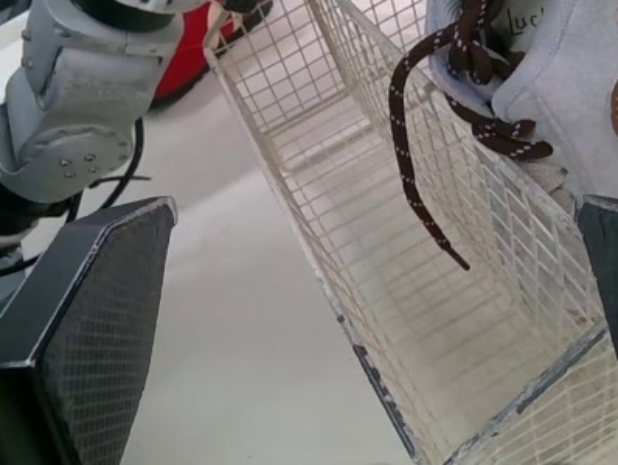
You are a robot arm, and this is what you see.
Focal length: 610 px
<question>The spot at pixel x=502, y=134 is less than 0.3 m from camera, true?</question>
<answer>yep</answer>
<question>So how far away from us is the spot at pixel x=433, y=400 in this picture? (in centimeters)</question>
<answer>approx. 29.3 cm</answer>
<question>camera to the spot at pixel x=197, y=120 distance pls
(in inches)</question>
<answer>approx. 18.8 in</answer>
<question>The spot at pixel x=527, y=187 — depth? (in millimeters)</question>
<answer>approx. 159 mm</answer>
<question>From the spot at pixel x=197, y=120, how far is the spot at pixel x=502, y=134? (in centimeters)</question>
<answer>approx. 36.4 cm</answer>
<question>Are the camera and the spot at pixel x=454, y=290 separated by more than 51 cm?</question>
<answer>nope</answer>
